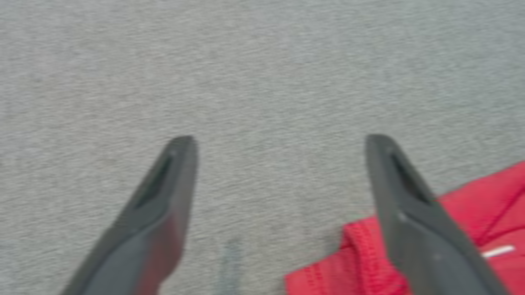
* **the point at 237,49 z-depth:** 25.2 centimetres
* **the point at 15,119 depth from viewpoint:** 24.2 centimetres
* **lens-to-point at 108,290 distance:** 7.1 centimetres
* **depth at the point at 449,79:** 24.5 centimetres
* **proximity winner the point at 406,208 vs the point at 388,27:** the point at 406,208
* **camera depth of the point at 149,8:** 26.5 centimetres
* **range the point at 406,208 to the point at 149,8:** 23.3 centimetres
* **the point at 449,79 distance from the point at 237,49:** 12.8 centimetres
